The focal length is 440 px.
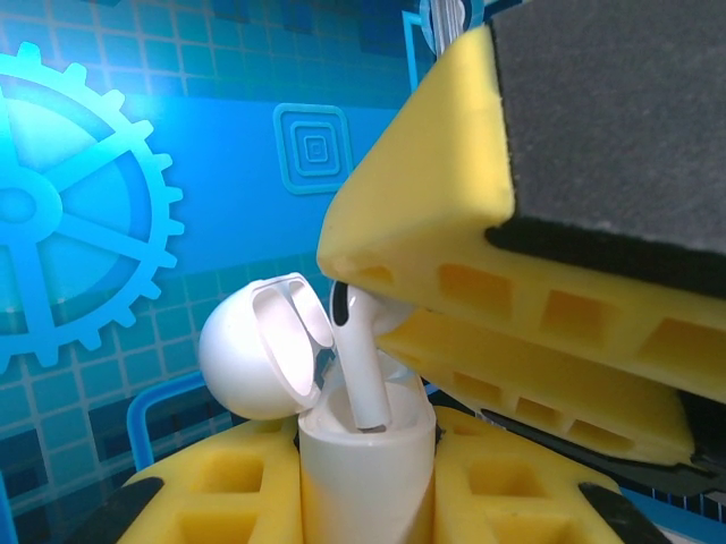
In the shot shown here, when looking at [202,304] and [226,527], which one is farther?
[202,304]

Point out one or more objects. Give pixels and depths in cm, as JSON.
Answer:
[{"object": "open charging case", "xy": [365, 455], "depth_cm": 5.8}]

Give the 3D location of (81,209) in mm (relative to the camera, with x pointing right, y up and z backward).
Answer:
(-267, 59, -415)

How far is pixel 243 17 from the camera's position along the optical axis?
51.6 centimetres

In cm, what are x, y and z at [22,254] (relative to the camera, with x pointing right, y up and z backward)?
(-30.2, 1.5, -38.7)

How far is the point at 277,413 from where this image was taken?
6.3 centimetres

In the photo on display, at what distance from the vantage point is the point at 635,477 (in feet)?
0.266

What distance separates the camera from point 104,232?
0.428 m

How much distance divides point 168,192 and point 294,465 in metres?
0.460

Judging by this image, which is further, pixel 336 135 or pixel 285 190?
pixel 336 135

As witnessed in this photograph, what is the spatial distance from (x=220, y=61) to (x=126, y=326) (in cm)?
31.0

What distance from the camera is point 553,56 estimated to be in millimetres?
46

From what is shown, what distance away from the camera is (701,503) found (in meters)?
0.573

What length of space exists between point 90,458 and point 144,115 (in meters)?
0.343

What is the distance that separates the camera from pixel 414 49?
2.275ft

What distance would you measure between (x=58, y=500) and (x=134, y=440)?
0.075 m

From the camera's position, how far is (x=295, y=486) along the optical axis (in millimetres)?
60

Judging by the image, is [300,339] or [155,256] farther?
[155,256]
